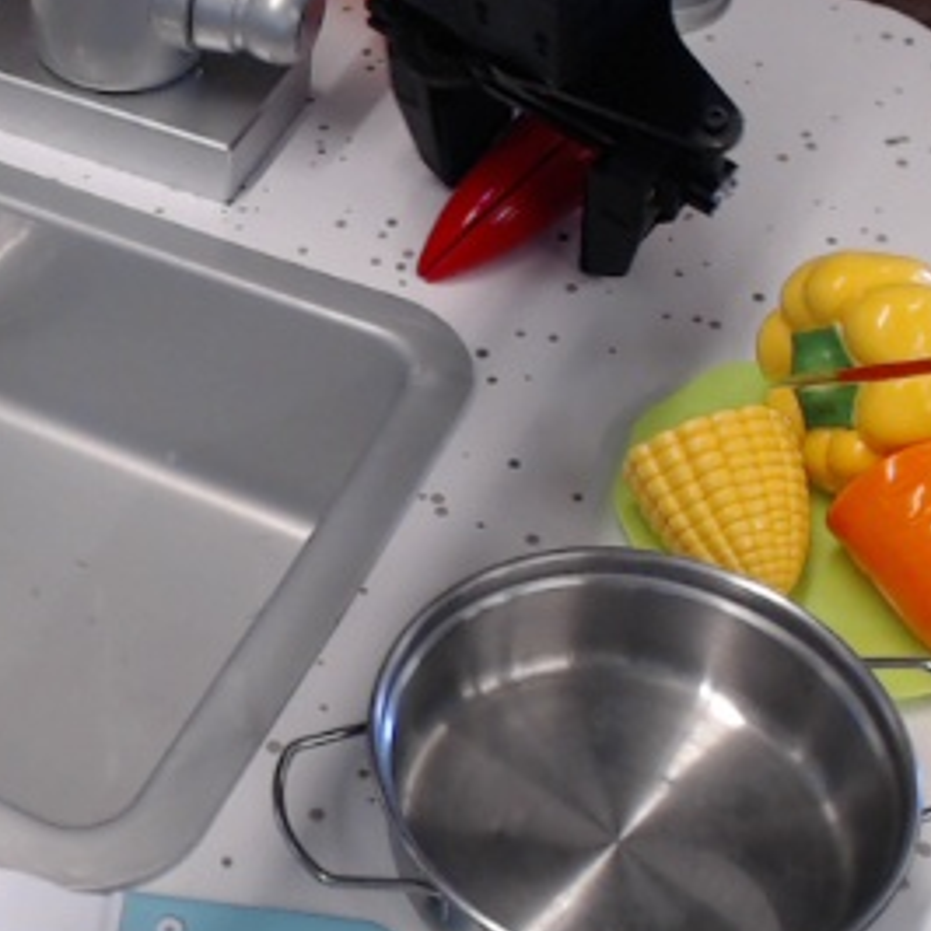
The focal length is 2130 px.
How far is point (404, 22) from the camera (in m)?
0.515
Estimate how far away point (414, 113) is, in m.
0.532
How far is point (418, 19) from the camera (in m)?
0.513
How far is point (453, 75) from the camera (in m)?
0.524
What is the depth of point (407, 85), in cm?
52.3
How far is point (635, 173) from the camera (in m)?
0.485
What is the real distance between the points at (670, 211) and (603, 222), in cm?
3.1
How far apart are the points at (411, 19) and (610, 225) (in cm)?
6.9
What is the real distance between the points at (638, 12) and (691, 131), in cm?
3.5
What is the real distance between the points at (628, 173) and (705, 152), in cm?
1.8
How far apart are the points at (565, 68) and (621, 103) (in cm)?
1.5
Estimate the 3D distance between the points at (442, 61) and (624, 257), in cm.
6.5
